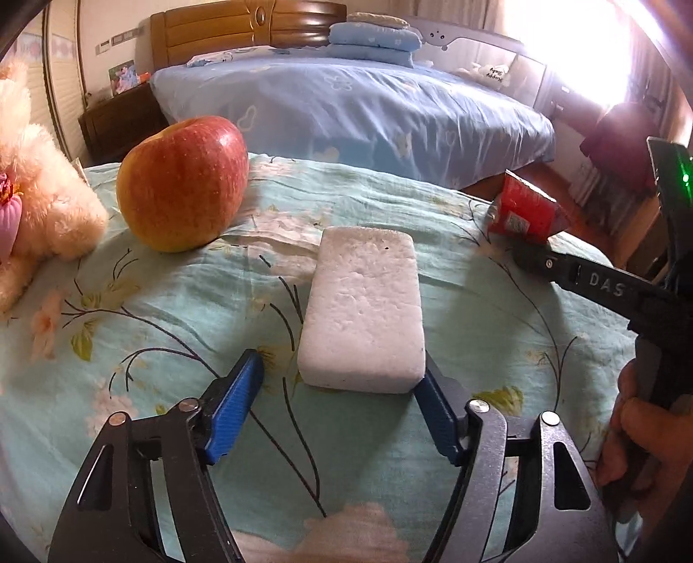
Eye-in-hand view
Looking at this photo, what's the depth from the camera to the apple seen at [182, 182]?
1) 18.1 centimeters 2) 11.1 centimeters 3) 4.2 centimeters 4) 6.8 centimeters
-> 2
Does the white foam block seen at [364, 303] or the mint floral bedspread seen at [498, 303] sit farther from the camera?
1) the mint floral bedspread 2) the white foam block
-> 1
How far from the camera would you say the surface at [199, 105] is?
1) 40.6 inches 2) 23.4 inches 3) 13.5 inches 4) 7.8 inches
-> 3
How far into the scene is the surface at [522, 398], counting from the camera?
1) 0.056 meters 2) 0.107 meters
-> 2
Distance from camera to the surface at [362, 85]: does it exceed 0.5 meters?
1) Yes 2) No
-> 2
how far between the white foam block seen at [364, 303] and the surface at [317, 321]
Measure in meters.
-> 0.020 meters
